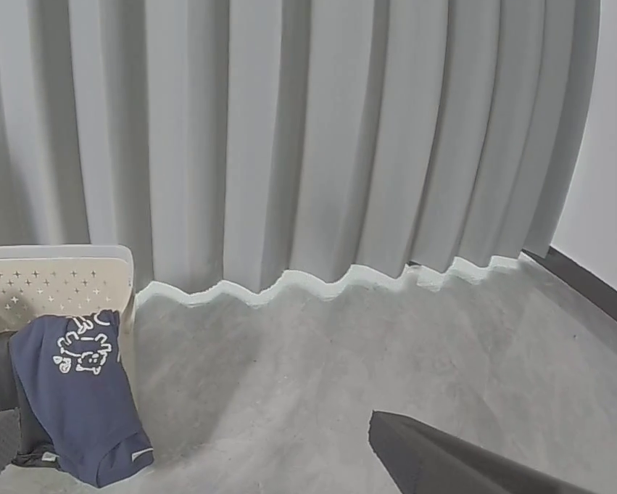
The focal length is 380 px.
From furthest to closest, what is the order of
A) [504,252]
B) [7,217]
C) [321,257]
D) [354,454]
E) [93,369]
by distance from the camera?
[504,252]
[321,257]
[7,217]
[354,454]
[93,369]

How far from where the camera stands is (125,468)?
0.462 meters

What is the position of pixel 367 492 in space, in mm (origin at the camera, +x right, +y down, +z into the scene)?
(133, 446, 650)

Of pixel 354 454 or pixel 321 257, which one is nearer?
pixel 354 454

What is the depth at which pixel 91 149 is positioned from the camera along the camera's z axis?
822mm

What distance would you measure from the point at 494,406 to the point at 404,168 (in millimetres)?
677

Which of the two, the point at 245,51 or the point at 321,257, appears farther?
the point at 321,257

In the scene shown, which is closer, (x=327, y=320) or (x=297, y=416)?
(x=297, y=416)

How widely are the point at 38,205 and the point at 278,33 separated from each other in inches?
29.82

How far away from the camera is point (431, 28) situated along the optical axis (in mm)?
962

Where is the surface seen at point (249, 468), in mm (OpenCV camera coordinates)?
(-89, 415, 654)

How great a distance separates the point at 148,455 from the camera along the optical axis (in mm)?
491

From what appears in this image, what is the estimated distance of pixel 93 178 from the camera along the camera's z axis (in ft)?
2.824

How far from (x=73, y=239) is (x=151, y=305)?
0.301m

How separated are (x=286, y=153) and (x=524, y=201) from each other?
0.975 m

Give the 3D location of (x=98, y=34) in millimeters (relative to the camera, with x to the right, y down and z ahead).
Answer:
(-442, -484, 677)

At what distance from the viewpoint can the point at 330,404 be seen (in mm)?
830

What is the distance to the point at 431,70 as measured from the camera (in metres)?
1.011

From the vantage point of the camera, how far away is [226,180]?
101.8 centimetres

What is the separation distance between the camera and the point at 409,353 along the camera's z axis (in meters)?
1.017

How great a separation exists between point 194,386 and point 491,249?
1.156m

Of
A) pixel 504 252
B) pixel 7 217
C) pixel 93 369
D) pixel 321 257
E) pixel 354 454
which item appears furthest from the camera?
pixel 504 252

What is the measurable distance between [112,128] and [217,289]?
57.8cm
